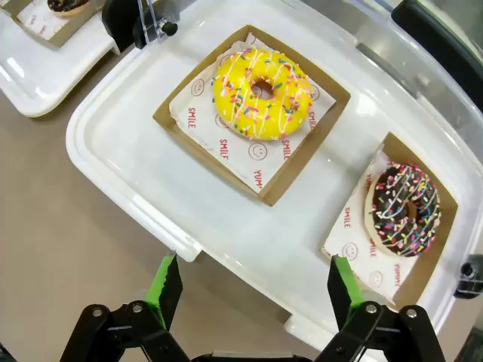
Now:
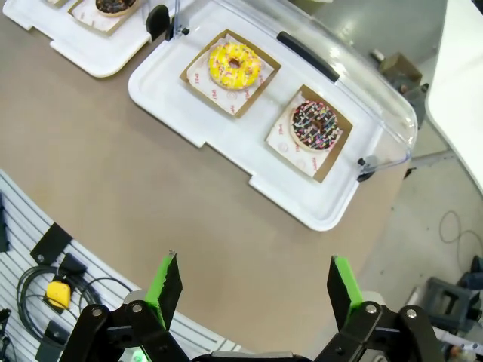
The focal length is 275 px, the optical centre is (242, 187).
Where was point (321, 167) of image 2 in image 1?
[406, 279]
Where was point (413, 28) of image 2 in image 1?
hidden
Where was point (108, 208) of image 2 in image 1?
[51, 334]
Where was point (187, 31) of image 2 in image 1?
[173, 27]
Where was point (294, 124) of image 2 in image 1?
[377, 213]
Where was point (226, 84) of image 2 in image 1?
[247, 130]
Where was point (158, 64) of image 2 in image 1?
[121, 91]
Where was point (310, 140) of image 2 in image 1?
[402, 244]
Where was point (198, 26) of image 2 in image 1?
[202, 21]
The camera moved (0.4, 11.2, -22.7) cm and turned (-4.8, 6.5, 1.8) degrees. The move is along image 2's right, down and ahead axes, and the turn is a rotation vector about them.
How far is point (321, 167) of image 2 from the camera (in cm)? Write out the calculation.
Same point in image 1: (406, 279)
Lens distortion: too large to triangulate
Depth ≈ 50.5 cm
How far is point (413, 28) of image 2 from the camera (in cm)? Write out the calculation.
Same point in image 1: hidden, so can't triangulate
Depth ≈ 185.7 cm
